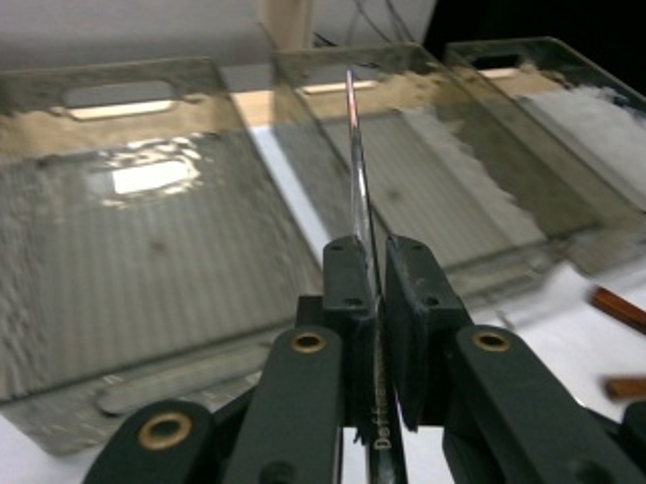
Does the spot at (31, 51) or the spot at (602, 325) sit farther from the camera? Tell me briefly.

The spot at (31, 51), I'd say.

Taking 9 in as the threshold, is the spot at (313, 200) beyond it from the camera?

Yes.

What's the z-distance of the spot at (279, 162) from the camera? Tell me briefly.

16.1 in.

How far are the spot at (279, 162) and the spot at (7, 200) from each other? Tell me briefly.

About 8.4 in apart.

